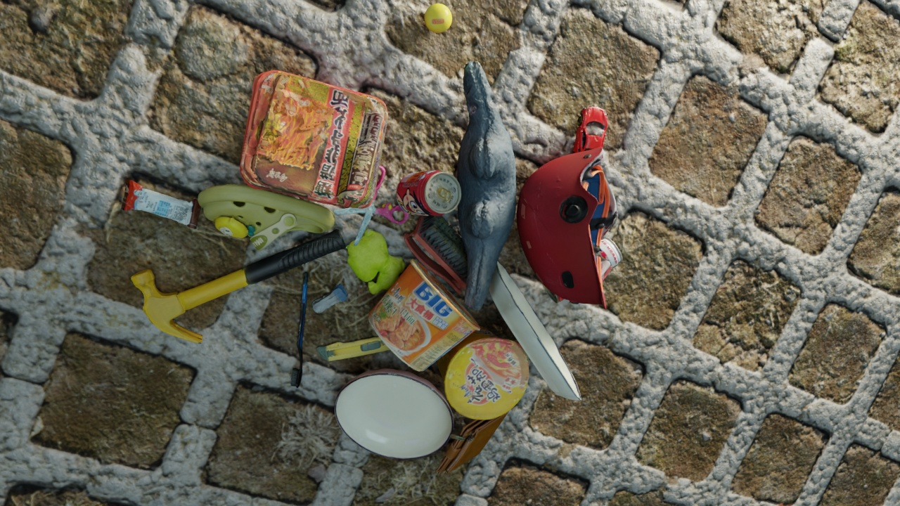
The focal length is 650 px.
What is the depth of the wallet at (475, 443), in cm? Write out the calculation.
Edge pixels: (441, 462), (505, 416)
Real span across the line of sight ≈ 12.9 cm
Apparent span = √((505 - 441)² + (462 - 416)²) = 79 px
Depth = focal length × real span / apparent span = 650 × 12.9 / 79 = 106.1 cm
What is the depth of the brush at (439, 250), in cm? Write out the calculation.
Edge pixels: (405, 233), (463, 291)
Real span across the line of sight ≈ 13.0 cm
Apparent span = √((463 - 405)² + (291 - 233)²) = 82 px
Depth = focal length × real span / apparent span = 650 × 13.0 / 82 = 103.0 cm
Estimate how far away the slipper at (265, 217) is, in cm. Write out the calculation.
Edge pixels: (198, 195), (332, 229)
Real span across the line of sight ≈ 19.5 cm
Apparent span = √((332 - 198)² + (229 - 195)²) = 138 px
Depth = focal length × real span / apparent span = 650 × 19.5 / 138 = 91.8 cm
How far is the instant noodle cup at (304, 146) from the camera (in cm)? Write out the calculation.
Edge pixels: (247, 124), (380, 157)
Real span across the line of sight ≈ 19.2 cm
Apparent span = √((380 - 247)² + (157 - 124)²) = 137 px
Depth = focal length × real span / apparent span = 650 × 19.2 / 137 = 91.1 cm
